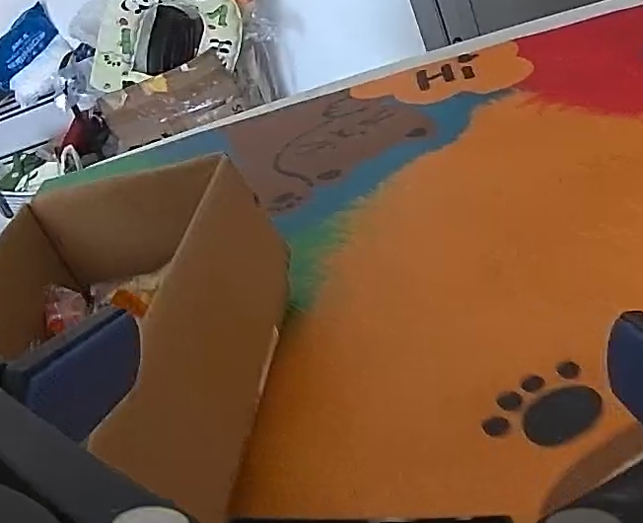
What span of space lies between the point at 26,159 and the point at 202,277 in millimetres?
1810

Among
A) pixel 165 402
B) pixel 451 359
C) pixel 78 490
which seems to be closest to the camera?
pixel 78 490

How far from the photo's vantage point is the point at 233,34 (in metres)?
1.720

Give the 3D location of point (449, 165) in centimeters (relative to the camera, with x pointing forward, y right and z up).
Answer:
(49.0, 8.6, 6.4)

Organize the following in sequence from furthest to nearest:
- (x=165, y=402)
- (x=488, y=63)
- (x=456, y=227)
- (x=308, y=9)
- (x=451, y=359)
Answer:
(x=308, y=9), (x=488, y=63), (x=456, y=227), (x=451, y=359), (x=165, y=402)

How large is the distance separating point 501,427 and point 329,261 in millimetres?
176

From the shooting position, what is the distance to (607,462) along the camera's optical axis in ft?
0.910

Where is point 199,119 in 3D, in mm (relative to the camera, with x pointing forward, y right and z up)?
(1855, -315, 357)

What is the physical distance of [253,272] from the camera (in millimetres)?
375

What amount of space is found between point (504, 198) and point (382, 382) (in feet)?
0.486

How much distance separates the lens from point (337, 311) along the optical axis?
1.363ft

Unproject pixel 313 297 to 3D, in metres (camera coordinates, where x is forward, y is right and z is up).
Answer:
(0.434, -0.005, -0.021)

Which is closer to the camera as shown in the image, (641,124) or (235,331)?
(235,331)

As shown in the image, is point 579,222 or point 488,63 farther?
point 488,63

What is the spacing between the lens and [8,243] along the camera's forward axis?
415mm

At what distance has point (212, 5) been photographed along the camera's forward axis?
166.6 centimetres

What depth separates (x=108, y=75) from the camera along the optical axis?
1.767 m

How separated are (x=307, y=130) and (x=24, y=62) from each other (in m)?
1.715

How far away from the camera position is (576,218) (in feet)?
1.309

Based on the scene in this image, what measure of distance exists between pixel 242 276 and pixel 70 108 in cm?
181.2

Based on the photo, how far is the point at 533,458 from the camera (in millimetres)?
294

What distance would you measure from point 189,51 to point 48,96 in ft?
1.593

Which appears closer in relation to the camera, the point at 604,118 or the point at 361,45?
the point at 604,118
